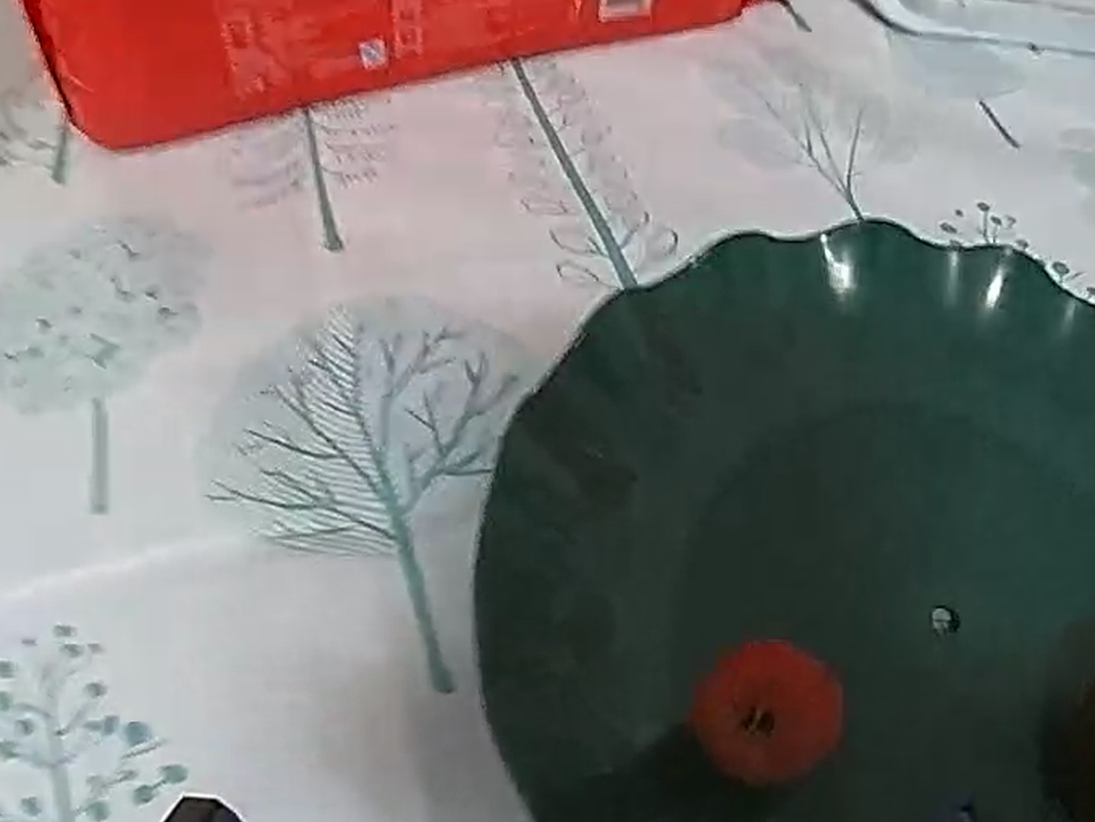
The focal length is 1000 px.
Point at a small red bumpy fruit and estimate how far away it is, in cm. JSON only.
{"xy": [769, 712], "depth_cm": 20.7}
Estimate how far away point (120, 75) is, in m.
0.290
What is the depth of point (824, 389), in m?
0.272
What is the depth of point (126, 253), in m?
0.302
